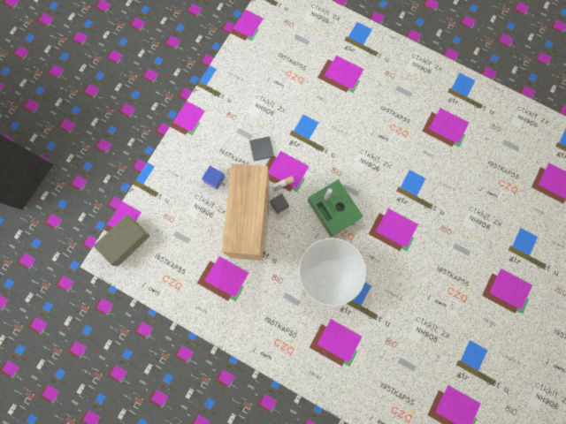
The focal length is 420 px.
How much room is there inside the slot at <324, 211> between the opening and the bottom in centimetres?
2.0 cm
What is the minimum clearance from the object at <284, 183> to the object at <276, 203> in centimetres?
1.8 cm
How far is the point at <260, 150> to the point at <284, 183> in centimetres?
9.7 cm
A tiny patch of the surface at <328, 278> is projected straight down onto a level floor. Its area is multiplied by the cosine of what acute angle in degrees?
0 degrees
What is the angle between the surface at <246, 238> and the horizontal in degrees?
0 degrees
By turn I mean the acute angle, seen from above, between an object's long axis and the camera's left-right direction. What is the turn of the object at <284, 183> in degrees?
25 degrees
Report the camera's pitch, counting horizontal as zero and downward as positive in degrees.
79 degrees
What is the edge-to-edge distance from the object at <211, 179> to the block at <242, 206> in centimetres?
3.2 cm
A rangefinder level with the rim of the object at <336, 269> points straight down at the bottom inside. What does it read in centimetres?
6.5 cm
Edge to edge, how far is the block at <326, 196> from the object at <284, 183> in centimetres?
5.2 cm
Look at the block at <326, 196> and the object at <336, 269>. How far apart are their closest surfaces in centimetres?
1.7 cm
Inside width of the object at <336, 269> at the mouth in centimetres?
13.5 cm
